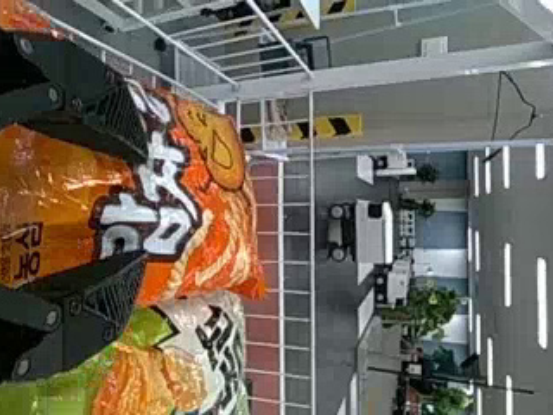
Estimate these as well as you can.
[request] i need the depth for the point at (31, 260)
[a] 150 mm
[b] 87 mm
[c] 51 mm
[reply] [a]
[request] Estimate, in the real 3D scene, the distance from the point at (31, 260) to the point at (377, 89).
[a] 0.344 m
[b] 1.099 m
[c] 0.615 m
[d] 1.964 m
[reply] [d]
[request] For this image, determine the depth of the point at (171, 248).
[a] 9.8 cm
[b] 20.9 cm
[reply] [b]
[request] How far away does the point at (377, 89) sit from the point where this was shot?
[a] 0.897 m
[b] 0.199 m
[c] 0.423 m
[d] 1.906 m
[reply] [d]
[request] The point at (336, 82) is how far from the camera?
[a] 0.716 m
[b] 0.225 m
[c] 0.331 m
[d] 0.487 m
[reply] [c]
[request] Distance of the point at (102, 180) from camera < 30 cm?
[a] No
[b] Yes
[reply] [b]
